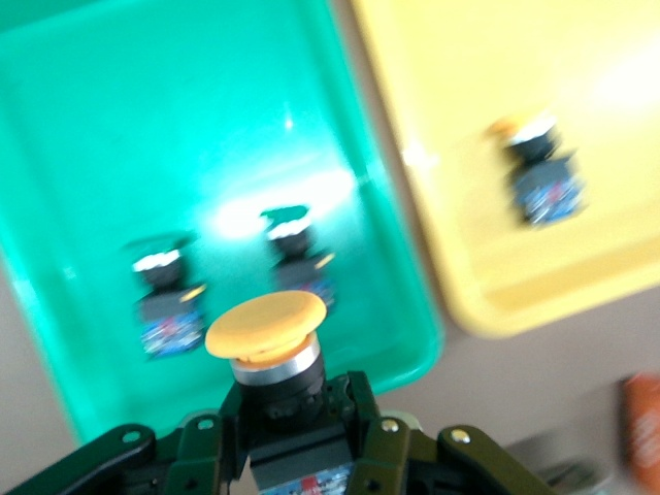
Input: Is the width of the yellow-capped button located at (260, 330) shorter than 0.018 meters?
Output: No.
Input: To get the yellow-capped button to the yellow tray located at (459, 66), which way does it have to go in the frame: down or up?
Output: Up.
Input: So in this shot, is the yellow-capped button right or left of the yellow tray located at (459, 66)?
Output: Left.
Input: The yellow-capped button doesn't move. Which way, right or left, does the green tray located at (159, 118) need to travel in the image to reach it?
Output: Right.
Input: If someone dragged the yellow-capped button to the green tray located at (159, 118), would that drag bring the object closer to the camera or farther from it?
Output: Farther.
